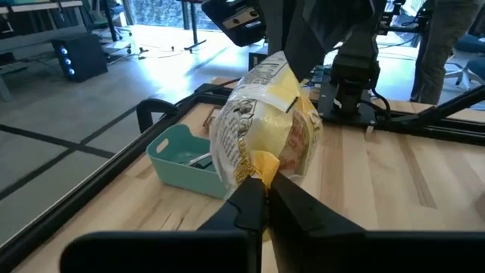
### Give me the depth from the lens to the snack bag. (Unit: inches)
4.0

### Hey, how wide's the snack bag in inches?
2.2

